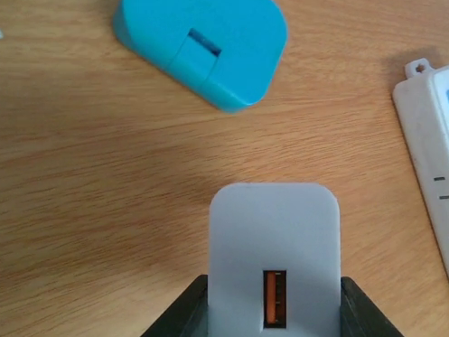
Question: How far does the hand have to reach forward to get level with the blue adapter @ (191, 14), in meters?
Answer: 0.076 m

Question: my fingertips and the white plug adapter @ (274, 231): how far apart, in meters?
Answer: 0.028 m

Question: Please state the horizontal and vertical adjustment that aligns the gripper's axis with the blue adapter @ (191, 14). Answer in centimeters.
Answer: left 3.3 cm; up 6.7 cm

